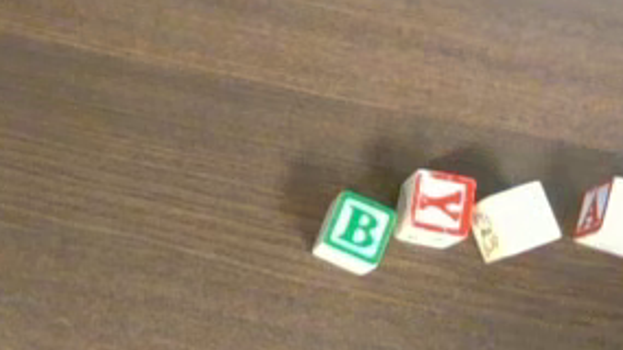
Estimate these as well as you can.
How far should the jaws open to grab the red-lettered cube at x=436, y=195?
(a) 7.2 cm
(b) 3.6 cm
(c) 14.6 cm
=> (b) 3.6 cm
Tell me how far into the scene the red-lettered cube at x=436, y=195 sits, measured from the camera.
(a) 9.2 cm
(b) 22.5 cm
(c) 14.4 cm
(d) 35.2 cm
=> (d) 35.2 cm
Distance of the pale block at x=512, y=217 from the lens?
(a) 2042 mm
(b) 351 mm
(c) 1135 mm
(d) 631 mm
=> (b) 351 mm
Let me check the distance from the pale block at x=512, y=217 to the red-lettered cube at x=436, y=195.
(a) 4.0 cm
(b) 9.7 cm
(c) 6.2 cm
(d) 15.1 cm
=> (a) 4.0 cm
